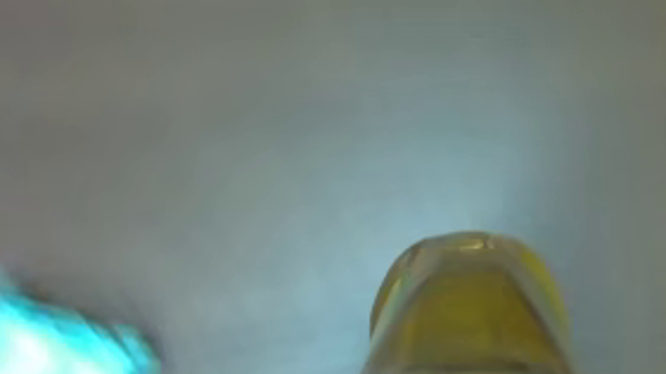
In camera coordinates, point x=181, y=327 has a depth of 14.5 inches.
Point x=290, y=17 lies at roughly 15.3 inches from the camera.
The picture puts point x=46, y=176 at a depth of 15.3 inches.
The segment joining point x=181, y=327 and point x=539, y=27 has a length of 8.7 inches.
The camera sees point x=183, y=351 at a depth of 14.5 inches.
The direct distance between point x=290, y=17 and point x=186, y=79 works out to 2.3 inches.
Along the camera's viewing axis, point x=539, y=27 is 14.6 inches out.
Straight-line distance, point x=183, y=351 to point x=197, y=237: 2.0 inches.
